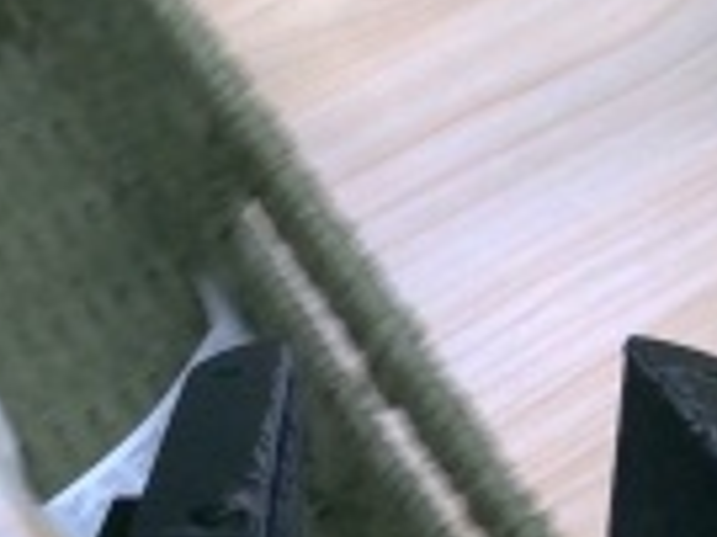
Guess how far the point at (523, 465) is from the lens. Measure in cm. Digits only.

28.6

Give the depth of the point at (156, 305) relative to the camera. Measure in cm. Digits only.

29.3

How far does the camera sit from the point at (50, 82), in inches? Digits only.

12.7

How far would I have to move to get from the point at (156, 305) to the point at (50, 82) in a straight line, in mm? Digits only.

75

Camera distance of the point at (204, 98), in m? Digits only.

0.192

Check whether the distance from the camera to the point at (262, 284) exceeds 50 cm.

No

